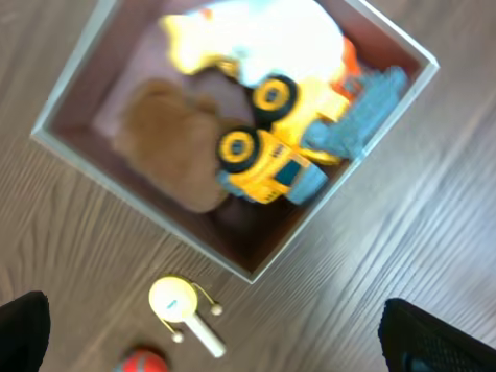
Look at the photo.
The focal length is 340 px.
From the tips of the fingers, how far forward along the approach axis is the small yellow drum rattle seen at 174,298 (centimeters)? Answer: Approx. 19.3 centimeters
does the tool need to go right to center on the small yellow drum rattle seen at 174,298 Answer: No
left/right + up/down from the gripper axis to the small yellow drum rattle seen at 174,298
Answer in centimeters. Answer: Left 4.3 centimeters / down 18.2 centimeters
